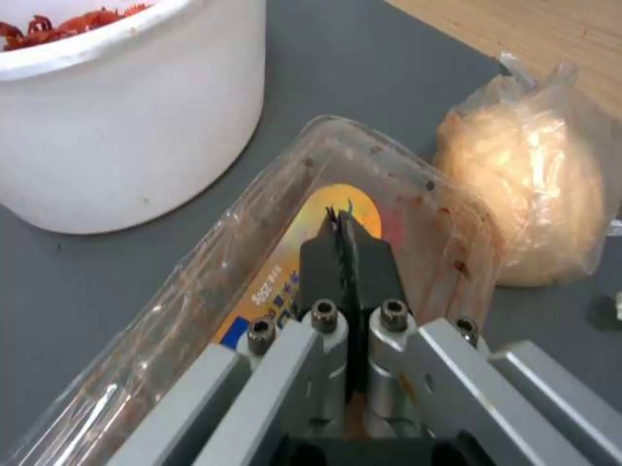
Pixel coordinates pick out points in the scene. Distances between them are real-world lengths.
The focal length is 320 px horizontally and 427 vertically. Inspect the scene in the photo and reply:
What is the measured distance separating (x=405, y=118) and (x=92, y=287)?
218 millimetres

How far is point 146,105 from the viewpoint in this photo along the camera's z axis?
0.456 ft

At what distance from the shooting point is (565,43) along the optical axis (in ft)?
0.911

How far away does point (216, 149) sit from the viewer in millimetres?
189

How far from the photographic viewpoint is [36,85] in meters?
0.112

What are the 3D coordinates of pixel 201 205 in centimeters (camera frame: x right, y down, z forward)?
(-6.9, -1.2, 19.8)

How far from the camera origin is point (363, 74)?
260mm

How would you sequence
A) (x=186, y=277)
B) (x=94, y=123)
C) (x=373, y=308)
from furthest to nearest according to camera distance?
(x=186, y=277)
(x=94, y=123)
(x=373, y=308)

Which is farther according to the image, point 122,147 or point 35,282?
point 35,282

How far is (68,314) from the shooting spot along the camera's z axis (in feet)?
0.560

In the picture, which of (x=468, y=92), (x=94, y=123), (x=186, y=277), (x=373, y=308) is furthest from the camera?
(x=468, y=92)

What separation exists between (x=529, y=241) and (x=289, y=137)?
152 millimetres

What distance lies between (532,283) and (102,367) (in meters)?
0.210

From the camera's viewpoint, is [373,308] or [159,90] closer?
[373,308]

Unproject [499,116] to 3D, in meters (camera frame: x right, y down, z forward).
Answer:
(0.091, -0.041, 0.152)

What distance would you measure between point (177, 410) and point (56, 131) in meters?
0.115

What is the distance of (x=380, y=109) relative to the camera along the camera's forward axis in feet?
0.775

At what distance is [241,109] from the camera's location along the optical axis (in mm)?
195

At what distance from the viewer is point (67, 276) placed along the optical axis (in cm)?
18.1

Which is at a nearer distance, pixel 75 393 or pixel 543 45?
pixel 75 393

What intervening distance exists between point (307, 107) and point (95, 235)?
0.156 meters

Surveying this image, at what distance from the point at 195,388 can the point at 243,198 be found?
133mm

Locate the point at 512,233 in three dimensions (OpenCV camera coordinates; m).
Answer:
(0.094, 0.001, 0.146)
